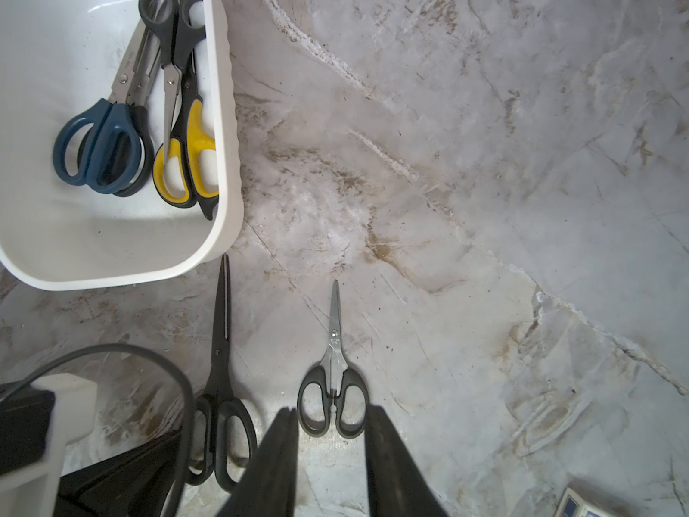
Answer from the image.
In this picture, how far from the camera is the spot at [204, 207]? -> Approximately 235 millimeters.
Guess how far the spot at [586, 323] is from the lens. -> Its depth is about 243 millimeters.
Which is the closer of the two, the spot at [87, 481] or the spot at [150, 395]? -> The spot at [87, 481].
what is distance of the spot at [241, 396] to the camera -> The depth is 243 millimeters.
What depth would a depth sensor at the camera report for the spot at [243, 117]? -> It's 249 millimeters away.
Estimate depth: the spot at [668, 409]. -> It's roughly 242 millimeters from the lens.
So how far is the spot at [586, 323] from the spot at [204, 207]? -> The distance is about 323 millimeters.
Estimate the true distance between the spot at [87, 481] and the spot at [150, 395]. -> About 76 millimeters.
